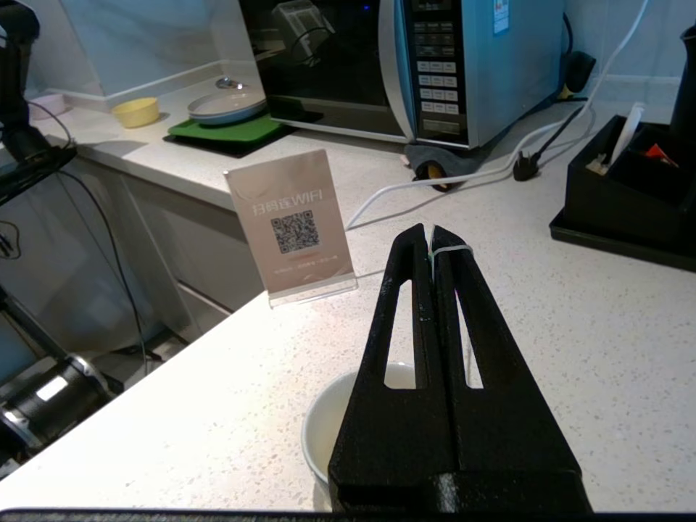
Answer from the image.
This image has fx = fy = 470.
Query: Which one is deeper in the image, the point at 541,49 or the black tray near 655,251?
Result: the point at 541,49
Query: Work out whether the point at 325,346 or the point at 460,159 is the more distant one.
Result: the point at 460,159
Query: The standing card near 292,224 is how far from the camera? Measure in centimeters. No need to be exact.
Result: 49 cm
